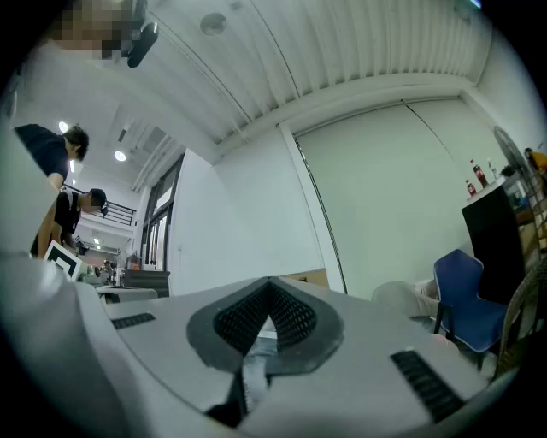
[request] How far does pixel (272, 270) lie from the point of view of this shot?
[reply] 102.0 cm
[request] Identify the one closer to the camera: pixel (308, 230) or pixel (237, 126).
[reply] pixel (308, 230)
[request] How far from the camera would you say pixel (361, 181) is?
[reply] 106.4 cm
